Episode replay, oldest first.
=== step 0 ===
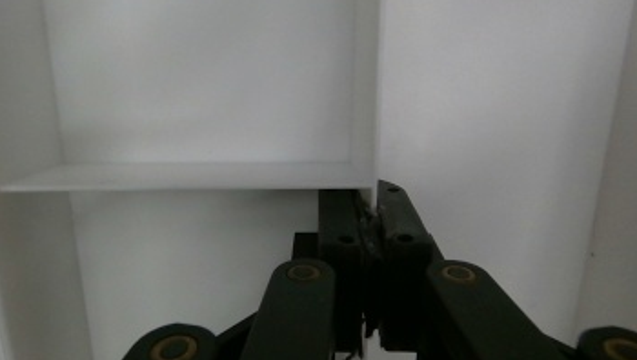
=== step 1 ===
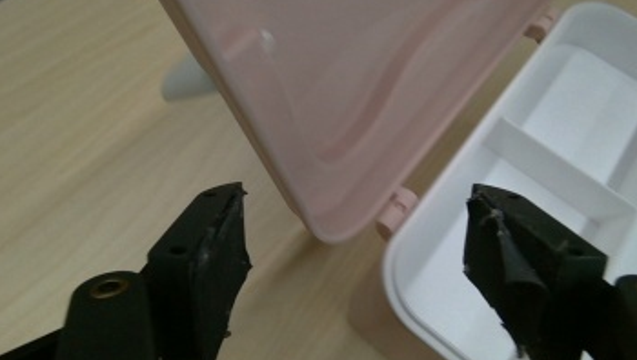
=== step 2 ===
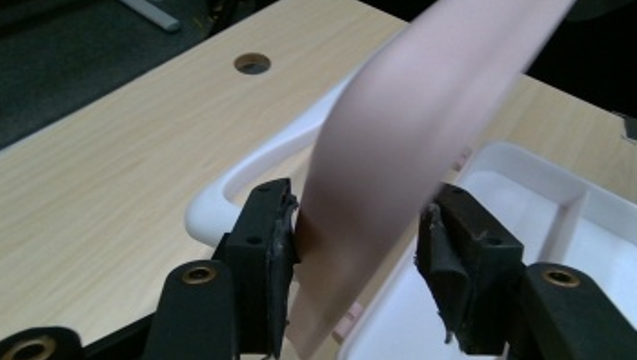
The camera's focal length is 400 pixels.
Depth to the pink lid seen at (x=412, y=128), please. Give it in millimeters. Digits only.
76
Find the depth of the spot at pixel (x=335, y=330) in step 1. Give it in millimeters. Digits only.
264
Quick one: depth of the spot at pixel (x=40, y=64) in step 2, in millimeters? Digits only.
1518
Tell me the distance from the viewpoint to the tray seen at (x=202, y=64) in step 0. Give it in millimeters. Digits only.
143
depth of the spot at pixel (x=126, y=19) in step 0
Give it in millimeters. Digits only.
123
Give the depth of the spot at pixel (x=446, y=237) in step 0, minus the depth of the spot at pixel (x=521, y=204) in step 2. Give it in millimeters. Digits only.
-250
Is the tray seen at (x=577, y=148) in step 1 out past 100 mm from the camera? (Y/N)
Y
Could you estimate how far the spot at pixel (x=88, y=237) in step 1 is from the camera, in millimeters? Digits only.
275
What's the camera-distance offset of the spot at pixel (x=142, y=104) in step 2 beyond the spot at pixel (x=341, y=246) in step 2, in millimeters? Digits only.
382
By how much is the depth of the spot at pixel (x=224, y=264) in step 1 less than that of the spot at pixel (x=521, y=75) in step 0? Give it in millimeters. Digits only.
67
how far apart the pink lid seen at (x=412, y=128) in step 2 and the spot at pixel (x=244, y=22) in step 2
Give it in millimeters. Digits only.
594
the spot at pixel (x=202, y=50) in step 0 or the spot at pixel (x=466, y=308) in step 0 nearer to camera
spot at pixel (x=466, y=308) in step 0
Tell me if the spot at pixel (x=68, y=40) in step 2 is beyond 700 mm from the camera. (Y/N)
Y
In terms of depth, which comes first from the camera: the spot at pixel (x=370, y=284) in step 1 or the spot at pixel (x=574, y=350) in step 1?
spot at pixel (x=574, y=350) in step 1
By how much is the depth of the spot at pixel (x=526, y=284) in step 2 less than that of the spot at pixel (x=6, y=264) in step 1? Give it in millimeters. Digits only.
195
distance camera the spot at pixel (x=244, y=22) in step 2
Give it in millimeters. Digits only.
608
